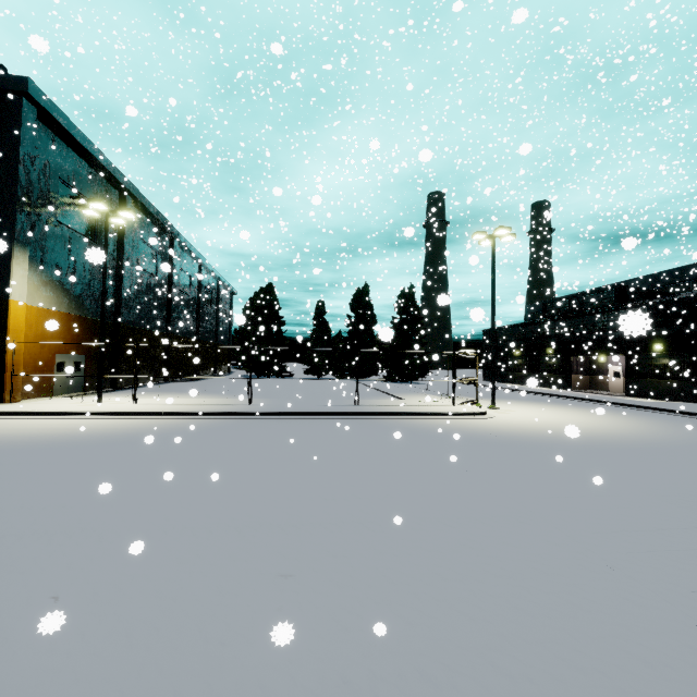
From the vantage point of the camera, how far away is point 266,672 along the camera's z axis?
2850 mm

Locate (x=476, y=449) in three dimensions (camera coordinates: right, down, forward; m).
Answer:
(3.90, 3.07, 10.61)

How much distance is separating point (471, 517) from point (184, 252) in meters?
44.0

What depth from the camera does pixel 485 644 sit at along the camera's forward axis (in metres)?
3.19

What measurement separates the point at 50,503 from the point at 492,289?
799 inches

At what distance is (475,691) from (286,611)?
1831 mm

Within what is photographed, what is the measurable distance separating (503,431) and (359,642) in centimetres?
1192

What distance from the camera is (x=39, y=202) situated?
1892cm

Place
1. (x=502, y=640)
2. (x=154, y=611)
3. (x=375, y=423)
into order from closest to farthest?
(x=502, y=640)
(x=154, y=611)
(x=375, y=423)

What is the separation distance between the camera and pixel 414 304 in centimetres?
4459

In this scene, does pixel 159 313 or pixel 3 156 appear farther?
pixel 159 313

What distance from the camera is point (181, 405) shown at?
56.4ft

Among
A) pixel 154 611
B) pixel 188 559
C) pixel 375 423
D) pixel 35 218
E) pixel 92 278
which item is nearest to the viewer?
pixel 154 611

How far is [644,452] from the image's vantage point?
34.9ft

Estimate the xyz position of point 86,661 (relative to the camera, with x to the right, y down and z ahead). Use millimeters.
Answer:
(-2206, 2637, 2936)

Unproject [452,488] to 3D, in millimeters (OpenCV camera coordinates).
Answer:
(2151, 2894, 7207)

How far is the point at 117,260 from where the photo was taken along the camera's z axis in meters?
26.7

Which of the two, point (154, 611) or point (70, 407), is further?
point (70, 407)

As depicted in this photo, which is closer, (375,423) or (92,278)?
(375,423)

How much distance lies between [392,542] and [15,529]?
5536 millimetres

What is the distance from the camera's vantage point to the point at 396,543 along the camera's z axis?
4941mm

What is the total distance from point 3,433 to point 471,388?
3623 cm

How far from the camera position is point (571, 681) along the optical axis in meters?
2.84
